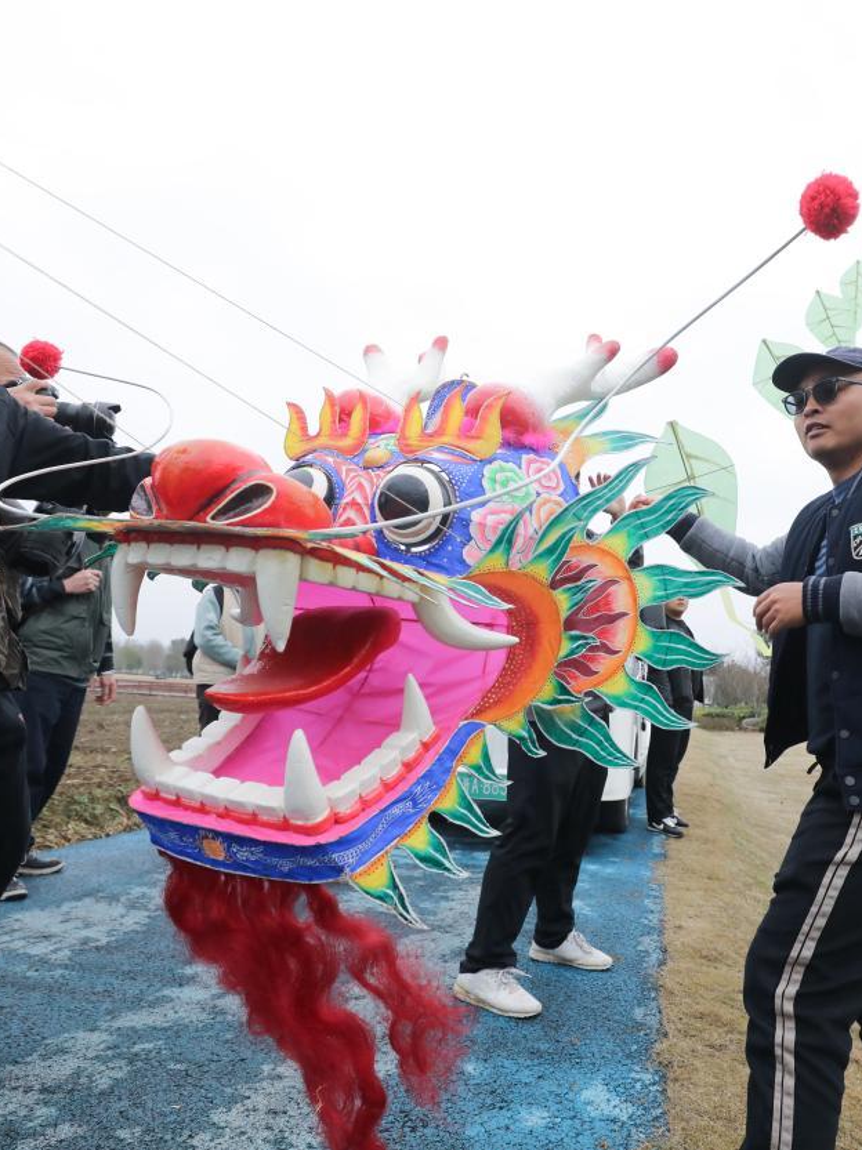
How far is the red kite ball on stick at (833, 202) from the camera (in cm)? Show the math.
Edges: (829, 172), (829, 241)
Real size ~ 14.0 cm
Size in pixels = 241 - 172 = 69 px
Focal length ~ 890 px
Distance = focal length * real size / size in pixels = 890 * 14.0 / 69 = 180.6 cm
